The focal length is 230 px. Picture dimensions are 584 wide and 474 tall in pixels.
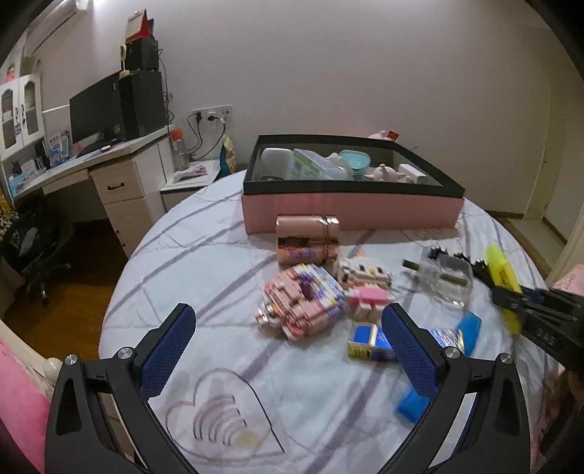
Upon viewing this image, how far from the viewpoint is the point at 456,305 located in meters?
0.15

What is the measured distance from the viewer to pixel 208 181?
103.4cm

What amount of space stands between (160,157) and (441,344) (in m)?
1.27

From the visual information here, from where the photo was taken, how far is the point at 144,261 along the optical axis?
198mm

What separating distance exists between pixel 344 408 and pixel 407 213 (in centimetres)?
21.2

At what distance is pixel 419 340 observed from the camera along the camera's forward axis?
0.231 feet

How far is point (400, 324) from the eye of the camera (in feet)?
0.28

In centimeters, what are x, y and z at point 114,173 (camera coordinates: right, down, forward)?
(-77.6, -30.2, 76.5)

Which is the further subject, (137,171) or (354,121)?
(354,121)

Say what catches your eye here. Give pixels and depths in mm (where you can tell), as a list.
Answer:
- pink box [350, 211]: 228 mm
- monitor [95, 112]
- highlighter [501, 269]
- blue pack [369, 339]: 124 mm
- rose-gold cylinder [306, 240]: 181 mm

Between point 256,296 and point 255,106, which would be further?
point 255,106

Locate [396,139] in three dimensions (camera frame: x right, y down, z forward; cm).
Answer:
(71.4, -65.7, 123.1)

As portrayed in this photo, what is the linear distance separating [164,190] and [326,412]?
1168 millimetres

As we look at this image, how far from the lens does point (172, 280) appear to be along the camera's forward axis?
0.18 meters

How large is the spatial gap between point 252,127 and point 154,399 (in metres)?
1.36

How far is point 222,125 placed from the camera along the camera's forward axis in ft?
3.83

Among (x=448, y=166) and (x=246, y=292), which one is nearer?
(x=246, y=292)

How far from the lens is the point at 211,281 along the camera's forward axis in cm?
18.0
